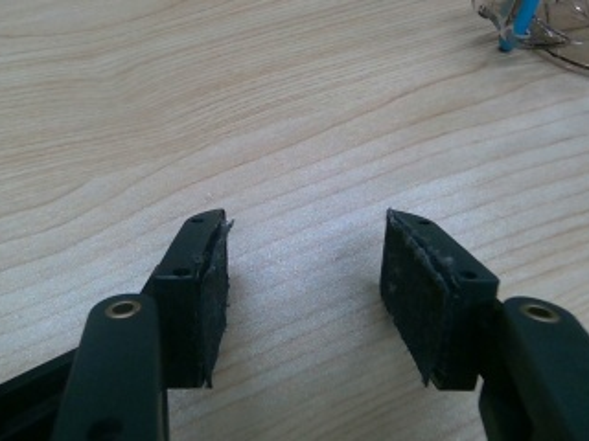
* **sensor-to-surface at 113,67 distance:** 152 mm.
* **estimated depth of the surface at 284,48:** 162 mm.
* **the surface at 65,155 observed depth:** 129 mm.
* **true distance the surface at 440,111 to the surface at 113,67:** 126 mm.
